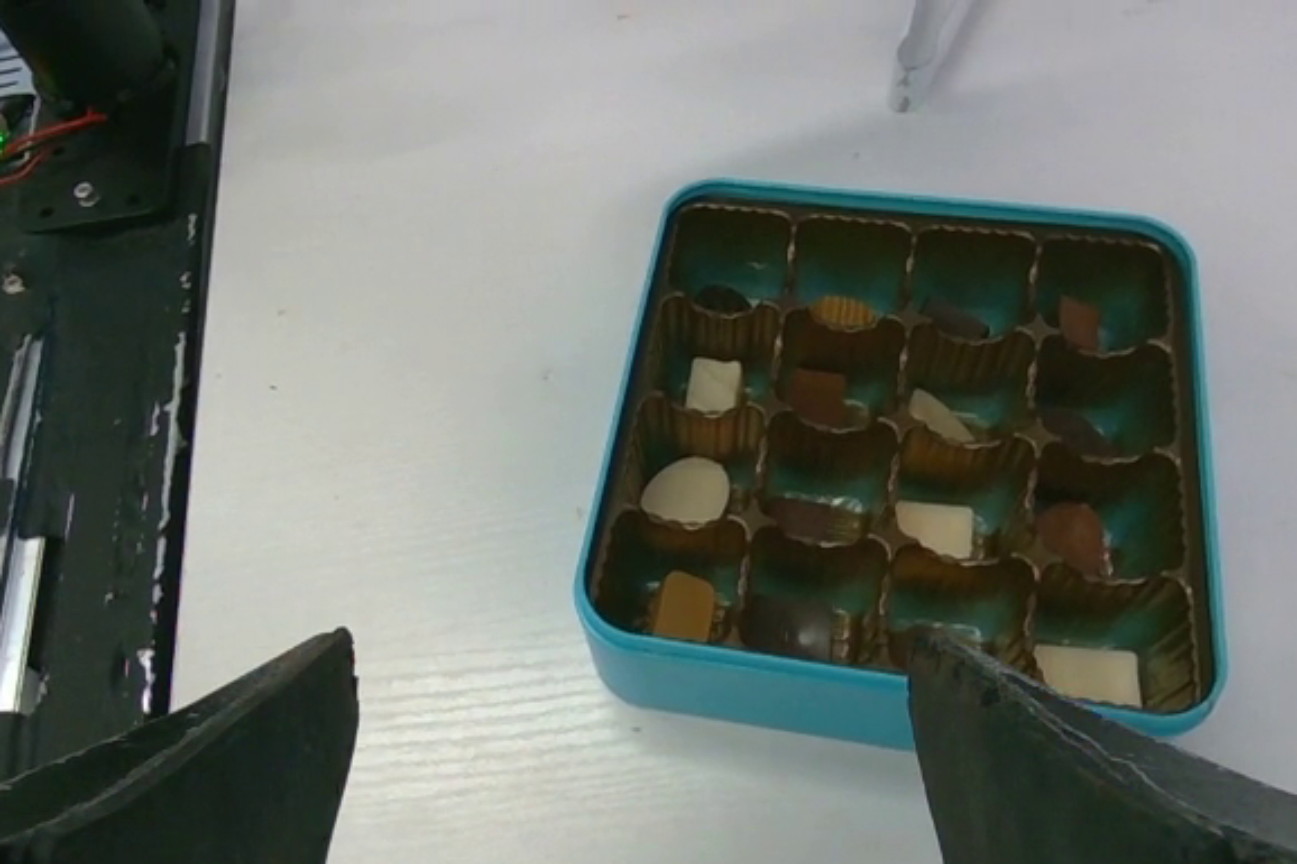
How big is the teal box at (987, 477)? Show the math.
True size ≈ 18.2 cm
Edges: (607, 447), (1210, 496)
Size in the image = sqrt((1210 - 607)^2 + (496 - 447)^2) = 605 px
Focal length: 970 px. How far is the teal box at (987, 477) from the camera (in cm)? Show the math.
Distance from the camera = focal length * true size / size in the image = 970 * 18.2 / 605 = 29.2 cm
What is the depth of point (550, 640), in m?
0.339
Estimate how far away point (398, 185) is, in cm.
44.4
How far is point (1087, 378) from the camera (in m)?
0.333
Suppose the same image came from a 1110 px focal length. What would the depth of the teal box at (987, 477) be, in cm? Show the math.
Distance from the camera = focal length * true size / size in the image = 1110 * 18.2 / 605 = 33.4 cm
